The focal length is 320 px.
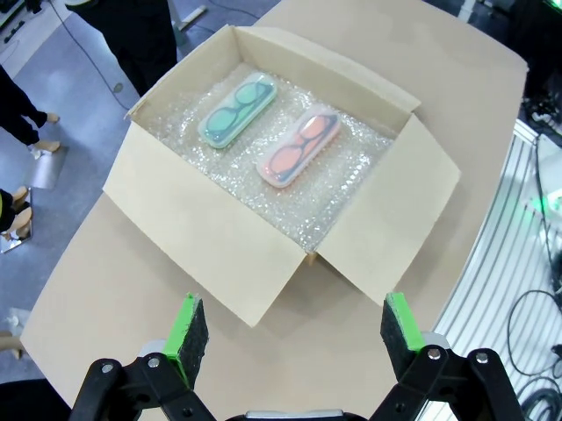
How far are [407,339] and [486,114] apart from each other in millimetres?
614

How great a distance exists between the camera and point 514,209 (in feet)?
2.019

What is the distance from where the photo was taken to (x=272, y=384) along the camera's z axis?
42.5 centimetres

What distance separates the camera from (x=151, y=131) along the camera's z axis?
505mm

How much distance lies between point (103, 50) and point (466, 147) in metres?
2.470

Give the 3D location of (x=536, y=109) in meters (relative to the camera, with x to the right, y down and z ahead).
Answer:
(1.614, -0.669, 1.456)

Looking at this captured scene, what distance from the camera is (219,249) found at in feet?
1.345

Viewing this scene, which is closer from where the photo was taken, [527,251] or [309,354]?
[309,354]

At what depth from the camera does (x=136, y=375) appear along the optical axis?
0.089 m

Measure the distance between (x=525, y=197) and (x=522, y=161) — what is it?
0.102 metres

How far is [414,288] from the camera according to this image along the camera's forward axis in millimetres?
448

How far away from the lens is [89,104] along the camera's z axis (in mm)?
1757

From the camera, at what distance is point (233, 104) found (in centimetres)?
51.8

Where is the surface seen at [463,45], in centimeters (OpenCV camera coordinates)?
(42.6, -39.8, 58.2)

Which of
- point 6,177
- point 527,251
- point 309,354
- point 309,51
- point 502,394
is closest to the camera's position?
point 502,394

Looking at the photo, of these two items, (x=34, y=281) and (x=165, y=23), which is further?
(x=34, y=281)

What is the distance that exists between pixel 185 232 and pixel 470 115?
0.556m

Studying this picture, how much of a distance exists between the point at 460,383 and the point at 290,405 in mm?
401

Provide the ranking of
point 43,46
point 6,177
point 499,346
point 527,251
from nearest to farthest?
1. point 499,346
2. point 527,251
3. point 6,177
4. point 43,46

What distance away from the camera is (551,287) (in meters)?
0.553

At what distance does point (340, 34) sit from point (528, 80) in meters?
1.604

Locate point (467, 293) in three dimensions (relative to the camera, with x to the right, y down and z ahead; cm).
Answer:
(39.1, 16.3, 57.4)
